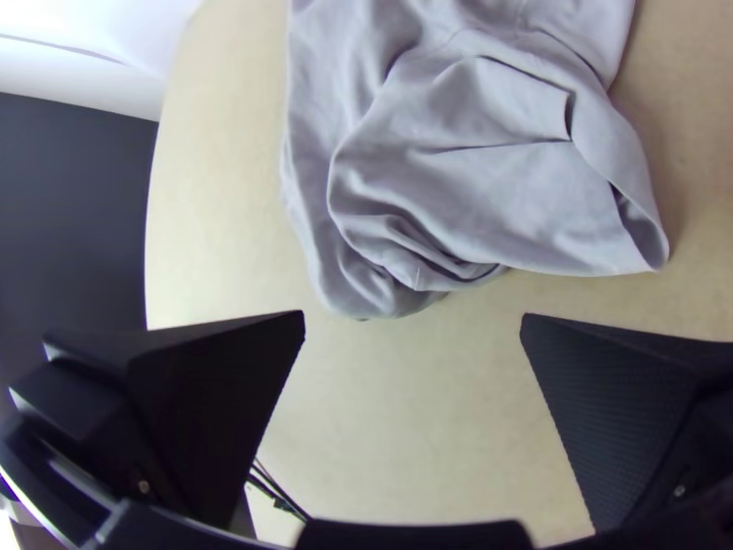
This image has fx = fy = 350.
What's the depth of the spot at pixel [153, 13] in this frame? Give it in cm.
49.3 cm
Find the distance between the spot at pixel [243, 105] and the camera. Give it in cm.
35.4 cm
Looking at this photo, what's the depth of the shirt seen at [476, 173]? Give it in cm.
17.7 cm
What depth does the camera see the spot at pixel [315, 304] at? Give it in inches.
11.4 in
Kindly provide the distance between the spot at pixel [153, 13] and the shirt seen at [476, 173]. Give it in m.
0.798 m
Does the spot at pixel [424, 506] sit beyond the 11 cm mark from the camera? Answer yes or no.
yes
